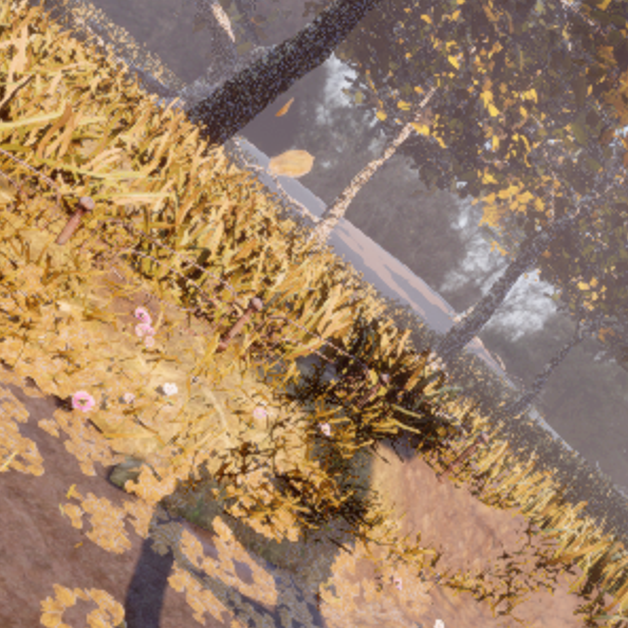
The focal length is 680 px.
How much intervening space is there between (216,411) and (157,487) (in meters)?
1.29

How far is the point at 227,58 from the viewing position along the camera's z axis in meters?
53.6

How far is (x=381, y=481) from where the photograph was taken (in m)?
9.18

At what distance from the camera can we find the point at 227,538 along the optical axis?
6.85 m

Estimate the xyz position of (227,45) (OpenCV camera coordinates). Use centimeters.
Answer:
(-548, -1871, 5316)

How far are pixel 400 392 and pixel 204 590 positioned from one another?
4.91 meters

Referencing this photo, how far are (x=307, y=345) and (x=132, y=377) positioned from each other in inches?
109

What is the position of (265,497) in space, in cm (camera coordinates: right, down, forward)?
(-49, 203, 740)

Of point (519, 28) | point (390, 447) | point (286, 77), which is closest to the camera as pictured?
point (390, 447)

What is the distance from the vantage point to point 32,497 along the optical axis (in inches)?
208

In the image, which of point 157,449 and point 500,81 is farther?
point 500,81

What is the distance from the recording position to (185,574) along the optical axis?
574 centimetres

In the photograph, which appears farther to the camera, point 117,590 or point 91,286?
point 91,286

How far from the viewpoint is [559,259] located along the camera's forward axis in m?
44.0

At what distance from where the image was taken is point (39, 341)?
700 cm

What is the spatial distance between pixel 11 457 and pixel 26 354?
177 cm

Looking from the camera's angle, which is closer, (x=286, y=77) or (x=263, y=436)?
(x=263, y=436)

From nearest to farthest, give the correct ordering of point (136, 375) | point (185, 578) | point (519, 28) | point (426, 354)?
point (185, 578)
point (136, 375)
point (426, 354)
point (519, 28)

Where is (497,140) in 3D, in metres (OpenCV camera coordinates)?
(10.97, -9.99, 39.76)

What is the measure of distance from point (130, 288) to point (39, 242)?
0.93 m

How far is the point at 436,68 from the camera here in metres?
37.8

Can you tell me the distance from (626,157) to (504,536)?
2120cm

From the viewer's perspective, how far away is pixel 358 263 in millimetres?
74120
